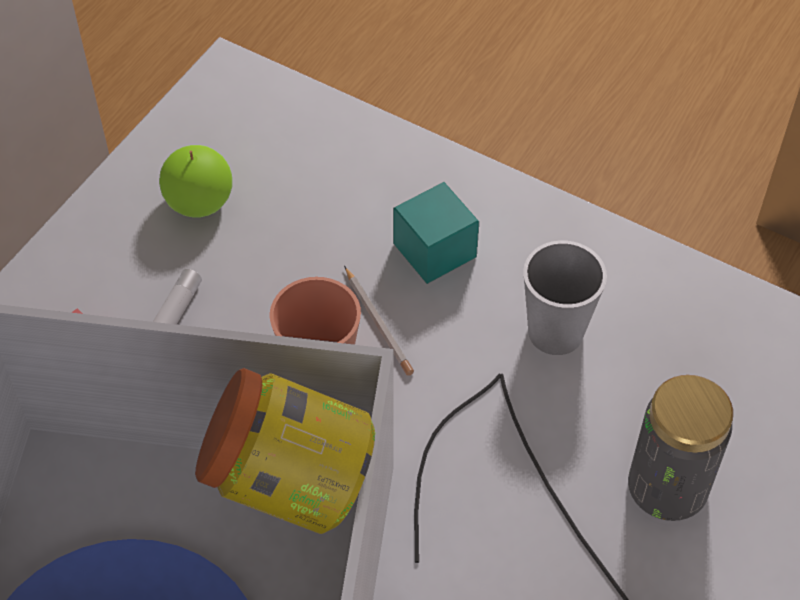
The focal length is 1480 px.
(1) The jar near (286, 450) or the point at (73, 44): which one is farther away from the camera?
Solution: point at (73, 44)
(2) Need depth of the battery near (179, 297) from the camera. In feet, please. Leave out the unit.
Solution: 4.1
(3) Give me the range from the camera to the point at (583, 324). In feet, please. Leave out the unit.
Solution: 3.9
